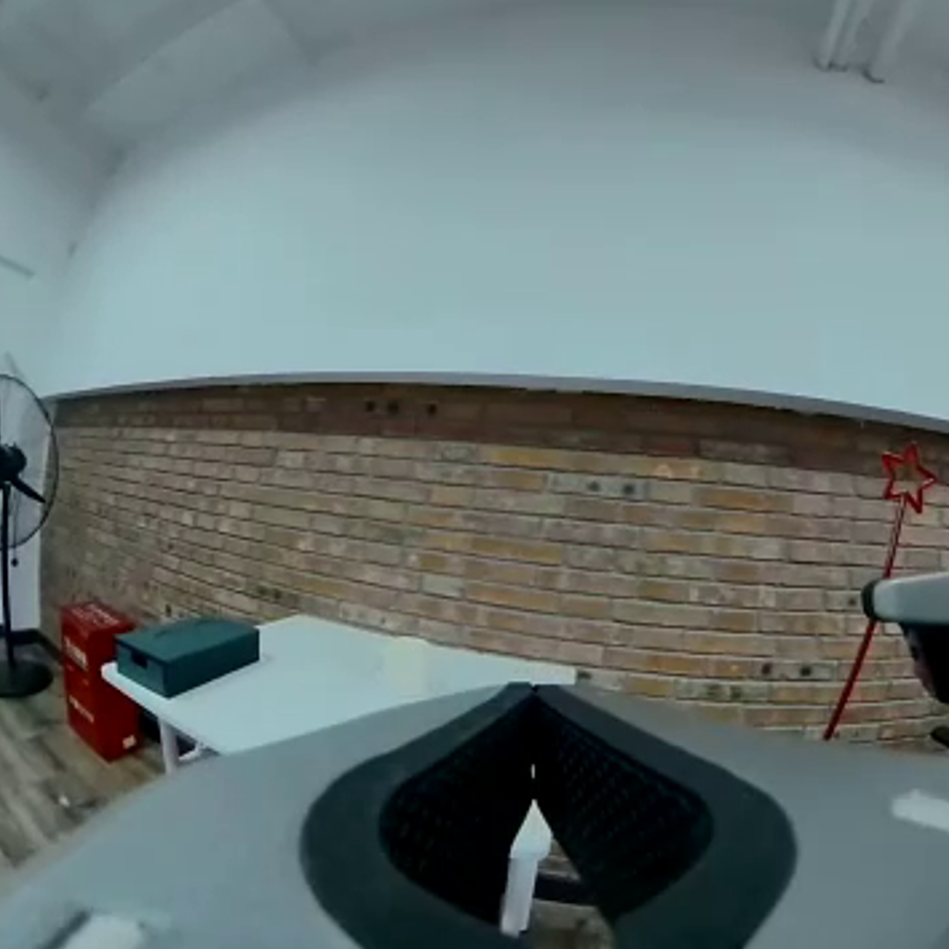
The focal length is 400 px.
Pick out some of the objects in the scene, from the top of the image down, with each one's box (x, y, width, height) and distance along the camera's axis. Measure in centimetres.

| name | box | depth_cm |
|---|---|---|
| white table | [102, 615, 475, 318] | 71.0 |
| dark green box | [115, 618, 144, 80] | 50.2 |

